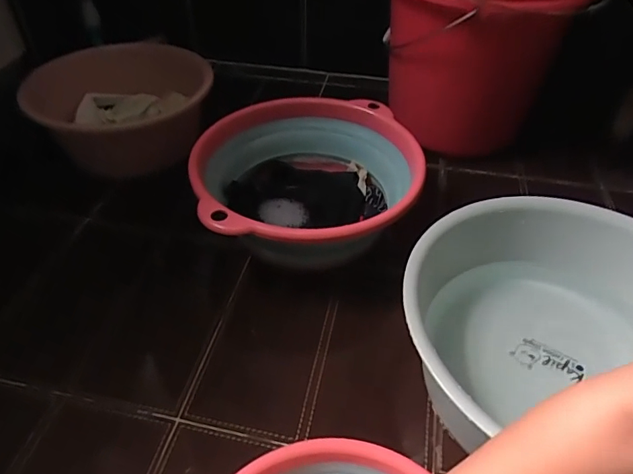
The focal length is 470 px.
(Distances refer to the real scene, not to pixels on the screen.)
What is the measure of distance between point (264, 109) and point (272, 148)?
0.246 ft

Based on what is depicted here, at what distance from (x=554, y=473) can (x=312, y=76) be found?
1.091 meters

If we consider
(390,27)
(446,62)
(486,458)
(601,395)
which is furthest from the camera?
(390,27)

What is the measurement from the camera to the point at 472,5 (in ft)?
2.362

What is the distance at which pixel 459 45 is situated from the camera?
80.4cm

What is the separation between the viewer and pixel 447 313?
2.074 feet

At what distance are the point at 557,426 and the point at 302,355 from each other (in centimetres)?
49.0

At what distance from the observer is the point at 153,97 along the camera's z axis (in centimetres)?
103.7

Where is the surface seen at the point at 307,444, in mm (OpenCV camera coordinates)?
(-9, 196, 440)

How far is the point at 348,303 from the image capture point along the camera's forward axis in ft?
2.424

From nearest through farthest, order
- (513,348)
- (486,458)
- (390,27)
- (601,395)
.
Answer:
(601,395) < (486,458) < (513,348) < (390,27)

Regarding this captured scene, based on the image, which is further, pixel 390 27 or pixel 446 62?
pixel 390 27

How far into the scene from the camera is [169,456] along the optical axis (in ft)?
1.727

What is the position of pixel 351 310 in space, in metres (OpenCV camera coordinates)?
(0.056, 0.117, 0.740)

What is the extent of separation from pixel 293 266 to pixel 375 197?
0.644 ft

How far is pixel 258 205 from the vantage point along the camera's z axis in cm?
78.1

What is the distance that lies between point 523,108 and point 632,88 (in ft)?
0.720

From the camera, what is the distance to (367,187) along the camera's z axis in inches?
31.95

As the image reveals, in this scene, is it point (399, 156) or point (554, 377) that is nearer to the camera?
point (554, 377)

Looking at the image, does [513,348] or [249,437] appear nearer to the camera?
[249,437]

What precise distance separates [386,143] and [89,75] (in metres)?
0.638

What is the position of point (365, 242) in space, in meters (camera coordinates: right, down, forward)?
(0.076, 0.009, 0.717)

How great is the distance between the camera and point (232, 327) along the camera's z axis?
2.468 feet
